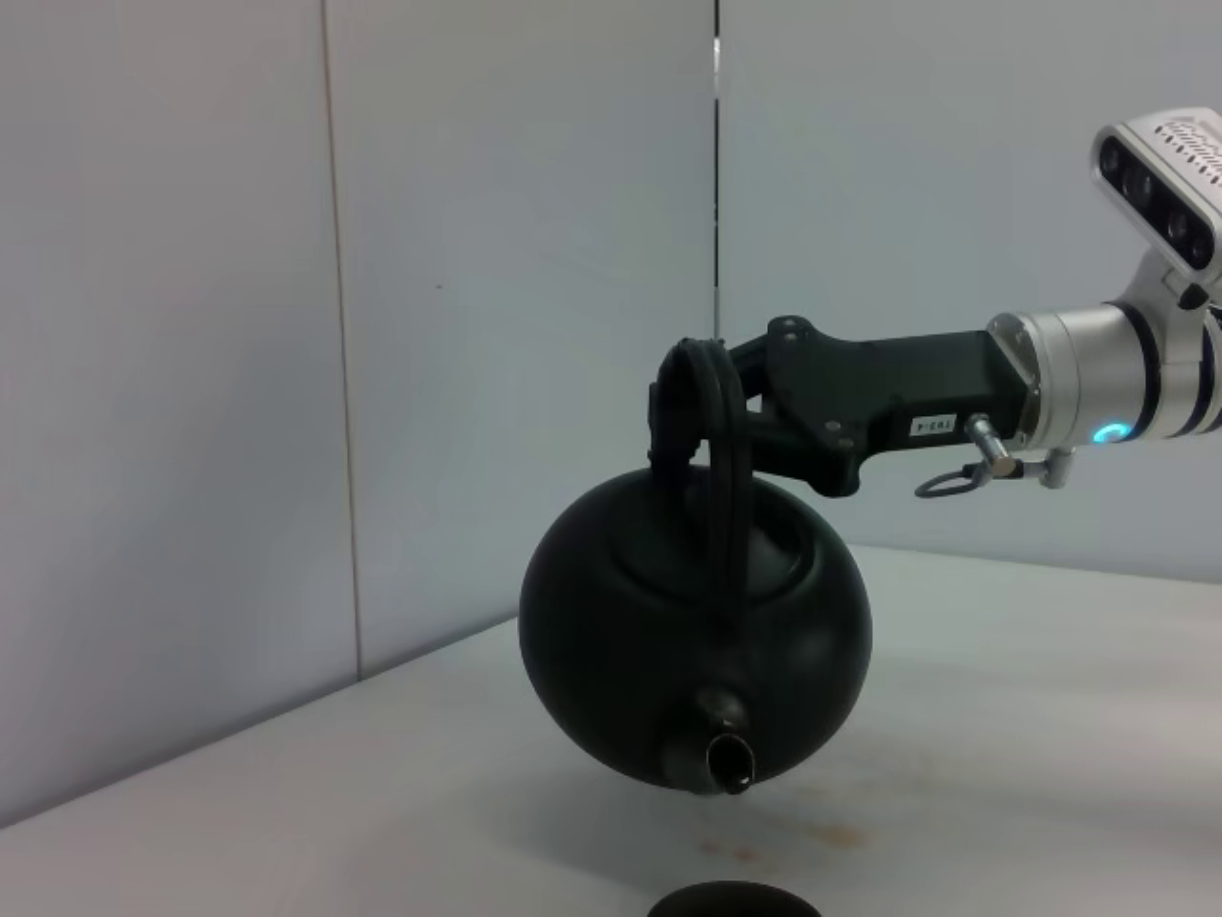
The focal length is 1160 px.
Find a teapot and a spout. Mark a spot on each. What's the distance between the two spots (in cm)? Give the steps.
Teapot: at (695, 623), depth ≈ 36.8 cm
Spout: at (724, 765), depth ≈ 35.1 cm
Gap across the image ≈ 4.1 cm
Depth gap = 36.8 - 35.1 = 1.7 cm
Total distance = √(gap across the image² + depth gap²) = √(4.1² + 1.7²) = 4.4 cm
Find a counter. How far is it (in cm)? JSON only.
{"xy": [1033, 765], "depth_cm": 50.1}
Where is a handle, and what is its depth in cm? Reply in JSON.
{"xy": [724, 497], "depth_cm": 36.7}
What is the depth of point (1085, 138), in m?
0.79
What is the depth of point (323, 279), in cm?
60.2
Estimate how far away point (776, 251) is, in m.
0.92
